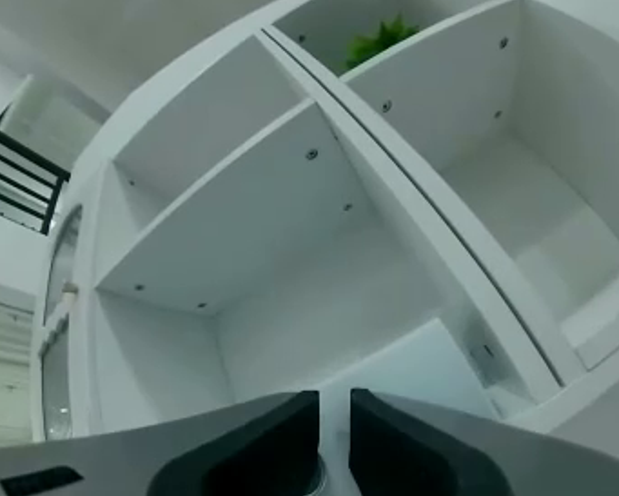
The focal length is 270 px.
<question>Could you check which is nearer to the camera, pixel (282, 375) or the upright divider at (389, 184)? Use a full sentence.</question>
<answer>Checking pixel (282, 375) against the upright divider at (389, 184), the one with less depth is the upright divider at (389, 184).</answer>
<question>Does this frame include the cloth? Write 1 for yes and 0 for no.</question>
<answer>0</answer>
